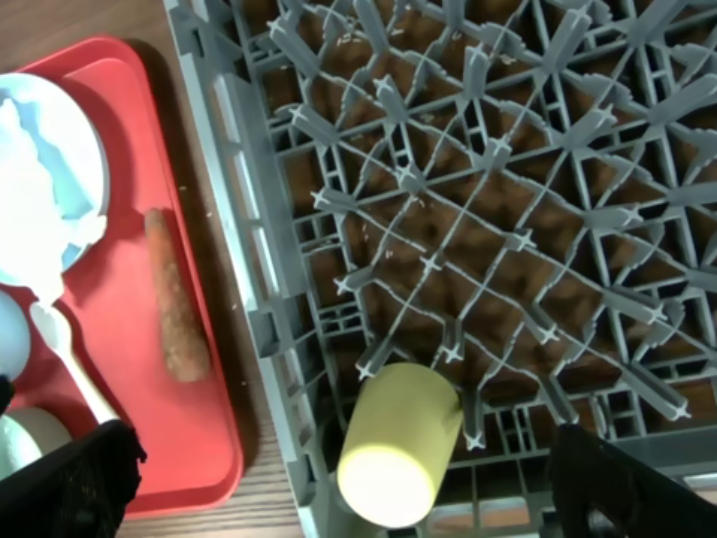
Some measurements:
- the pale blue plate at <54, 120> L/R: left
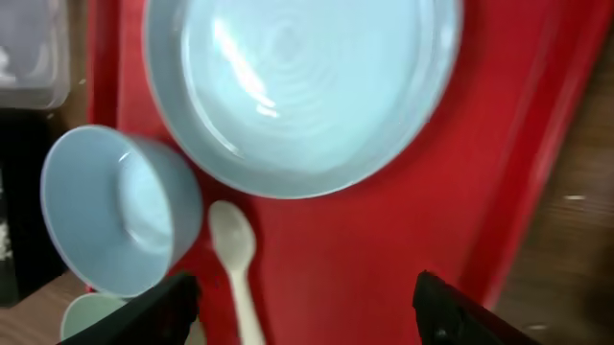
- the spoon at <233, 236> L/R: left
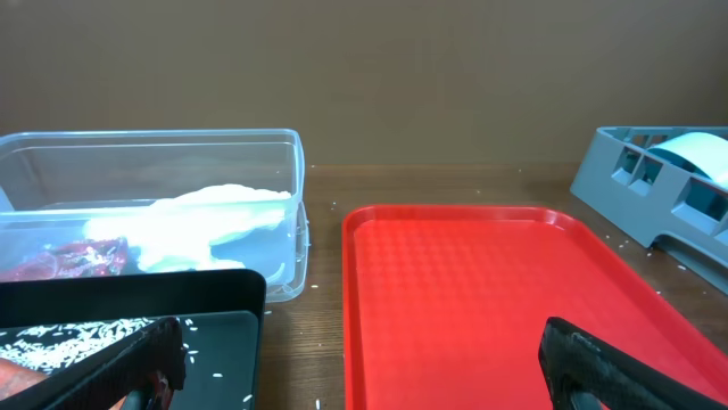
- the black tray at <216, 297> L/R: left
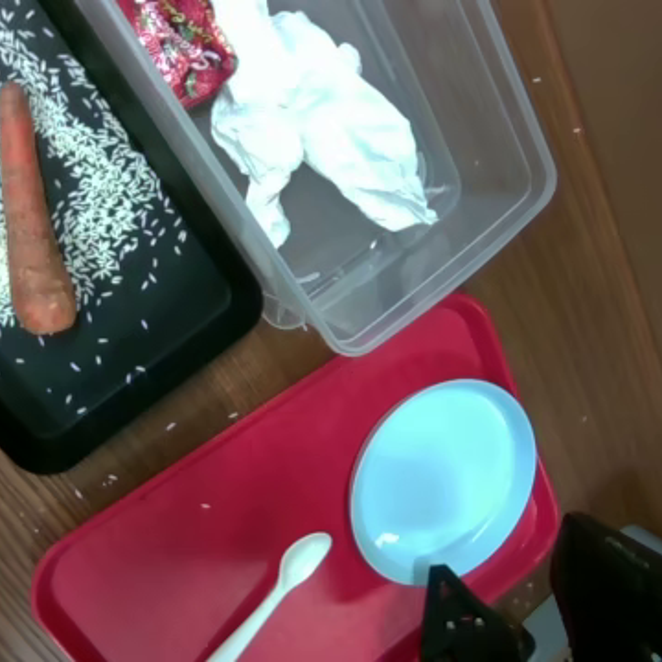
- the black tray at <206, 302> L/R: left
